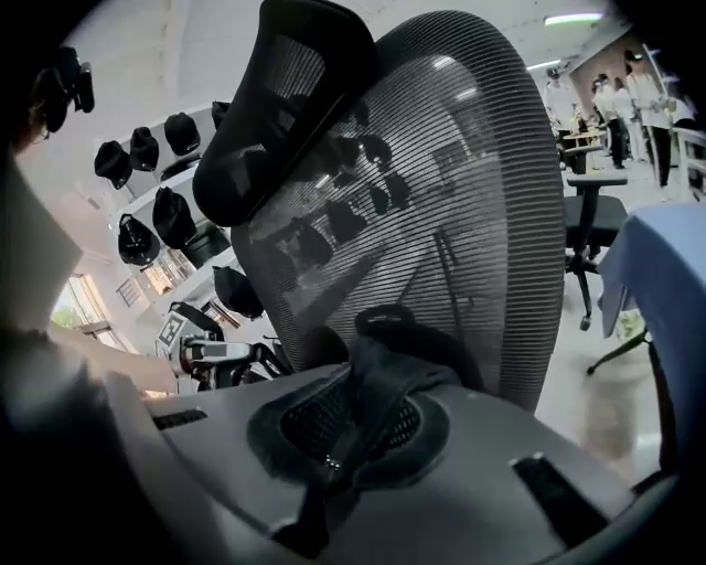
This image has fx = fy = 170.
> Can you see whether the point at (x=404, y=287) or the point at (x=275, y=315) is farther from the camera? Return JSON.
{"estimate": "point at (x=275, y=315)"}
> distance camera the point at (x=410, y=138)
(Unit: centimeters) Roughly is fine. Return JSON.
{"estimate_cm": 11}
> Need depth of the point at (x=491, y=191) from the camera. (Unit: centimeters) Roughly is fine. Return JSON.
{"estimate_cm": 9}
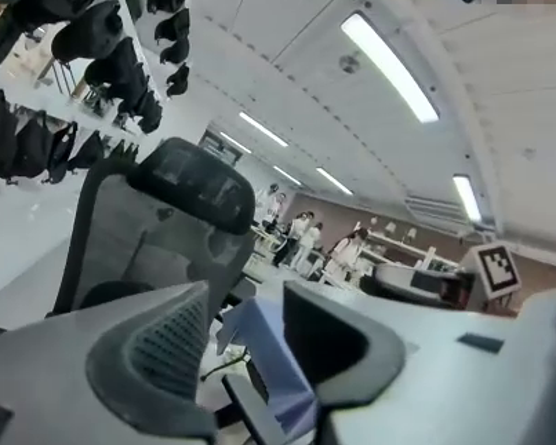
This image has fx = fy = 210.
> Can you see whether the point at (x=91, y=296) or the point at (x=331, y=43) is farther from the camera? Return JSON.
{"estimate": "point at (x=331, y=43)"}
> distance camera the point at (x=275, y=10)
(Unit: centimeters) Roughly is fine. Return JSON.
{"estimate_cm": 152}
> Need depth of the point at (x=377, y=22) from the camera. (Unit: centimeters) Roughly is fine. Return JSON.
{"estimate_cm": 125}
